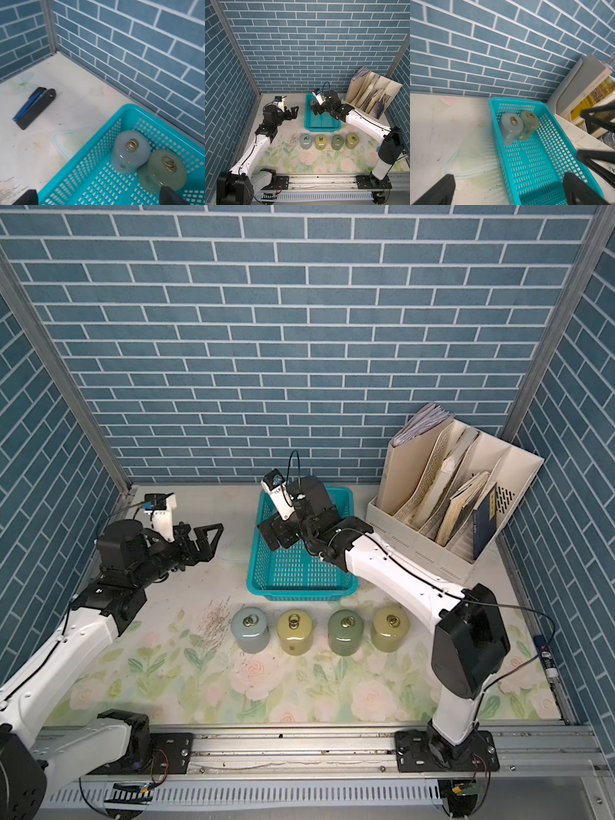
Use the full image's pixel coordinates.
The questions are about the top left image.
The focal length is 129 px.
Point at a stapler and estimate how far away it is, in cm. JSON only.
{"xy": [34, 107], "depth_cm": 41.1}
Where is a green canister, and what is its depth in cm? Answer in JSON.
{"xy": [166, 169], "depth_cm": 27.4}
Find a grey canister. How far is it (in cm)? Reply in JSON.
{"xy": [130, 151], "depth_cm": 28.7}
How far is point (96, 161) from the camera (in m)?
0.34
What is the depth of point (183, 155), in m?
0.31
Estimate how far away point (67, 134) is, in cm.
40.5
